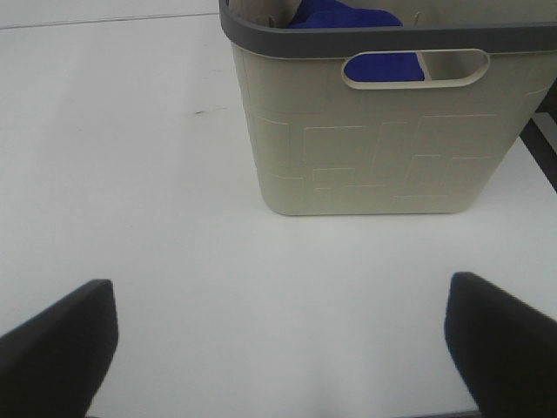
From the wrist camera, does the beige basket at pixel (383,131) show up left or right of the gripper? right
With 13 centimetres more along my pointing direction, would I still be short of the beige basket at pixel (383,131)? yes
